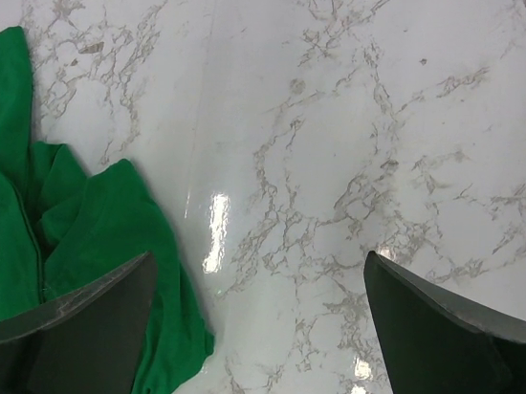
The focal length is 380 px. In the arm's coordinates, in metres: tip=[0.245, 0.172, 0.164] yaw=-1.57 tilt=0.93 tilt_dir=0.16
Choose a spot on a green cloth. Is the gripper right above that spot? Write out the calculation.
Green cloth: pixel (45, 229)
Going straight down, the gripper lands at: (301, 246)
Offset right in the image ≈ -0.210 m
Offset up in the image ≈ 0.015 m
Image right, in the arm's axes = (cos(yaw), sin(yaw)) = (cos(-1.57), sin(-1.57)) = (0.001, -1.000)
Image up, in the arm's axes = (-sin(yaw), cos(yaw)) = (1.000, 0.001)
Move = offset right · image right + offset up · image up = -0.210 · (0.001, -1.000) + 0.015 · (1.000, 0.001) = (0.015, 0.210) m
Goal = tip + move = (0.245, 0.172) + (0.015, 0.210) = (0.260, 0.382) m
Distance to move = √(0.015² + 0.210²) = 0.211 m
Lined up (within 0.02 m)? 0.211 ≥ 0.02, so no
